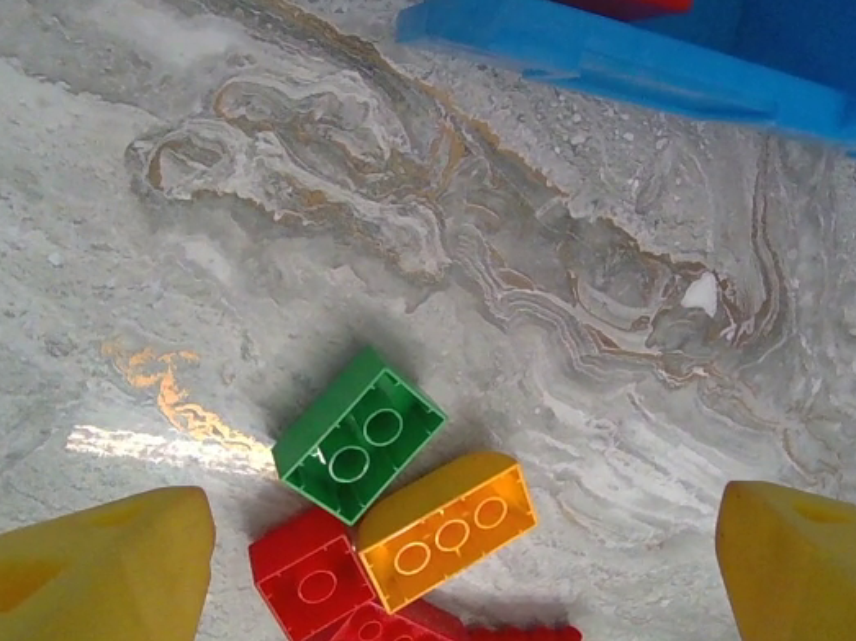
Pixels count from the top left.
the orange-yellow brick at (x=468, y=507) real-world length (centimeters) = 6.3
gripper opening for the orange-yellow brick at (x=468, y=507) (centimeters) = 3.7
the green brick at (x=367, y=425) width (real) (centimeters) = 4.8
